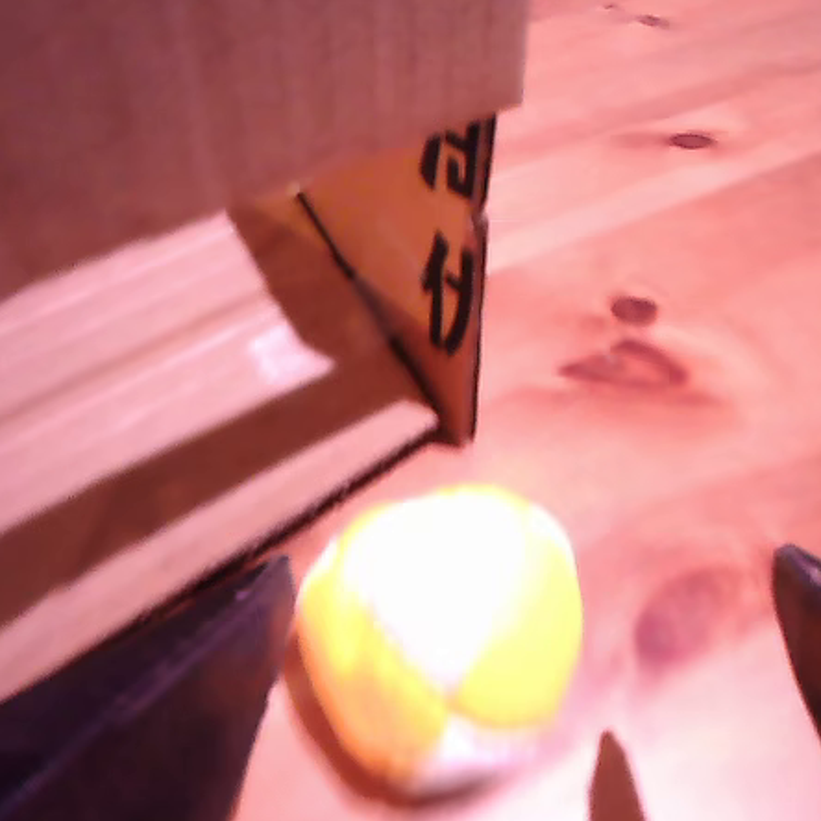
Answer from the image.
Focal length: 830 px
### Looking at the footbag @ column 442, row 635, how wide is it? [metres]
About 0.05 metres across.

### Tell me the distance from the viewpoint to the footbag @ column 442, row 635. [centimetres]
14 centimetres or so.

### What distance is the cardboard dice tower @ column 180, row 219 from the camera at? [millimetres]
Somewhere near 126 millimetres.

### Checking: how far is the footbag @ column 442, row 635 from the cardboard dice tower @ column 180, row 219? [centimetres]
Best guess: 8 centimetres.

